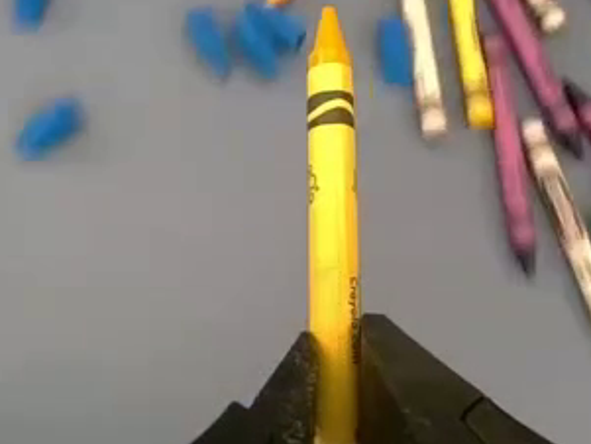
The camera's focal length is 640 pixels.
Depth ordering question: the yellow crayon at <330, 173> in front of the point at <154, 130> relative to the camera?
Yep

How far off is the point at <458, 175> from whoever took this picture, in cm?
24 centimetres

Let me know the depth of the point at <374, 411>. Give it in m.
0.08 metres

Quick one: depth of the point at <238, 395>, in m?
0.21 metres

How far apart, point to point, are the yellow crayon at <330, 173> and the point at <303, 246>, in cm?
11 centimetres

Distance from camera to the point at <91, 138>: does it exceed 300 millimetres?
Nope

